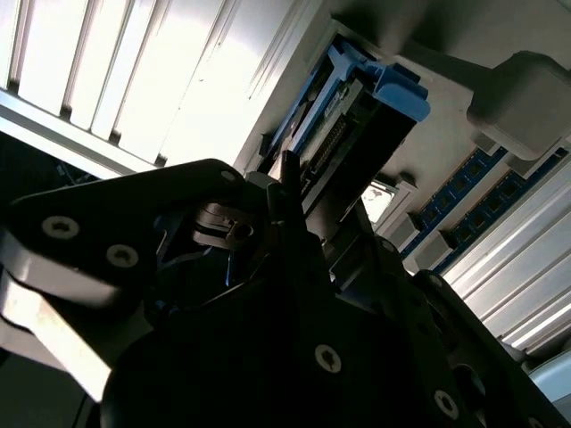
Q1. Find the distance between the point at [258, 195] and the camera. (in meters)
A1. 0.117

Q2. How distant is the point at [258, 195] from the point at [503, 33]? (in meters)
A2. 0.223

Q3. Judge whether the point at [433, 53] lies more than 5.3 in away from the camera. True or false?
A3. true

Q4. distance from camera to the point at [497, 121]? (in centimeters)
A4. 12.2

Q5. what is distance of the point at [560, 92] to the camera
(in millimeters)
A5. 116

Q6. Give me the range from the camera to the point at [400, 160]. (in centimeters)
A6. 27.9

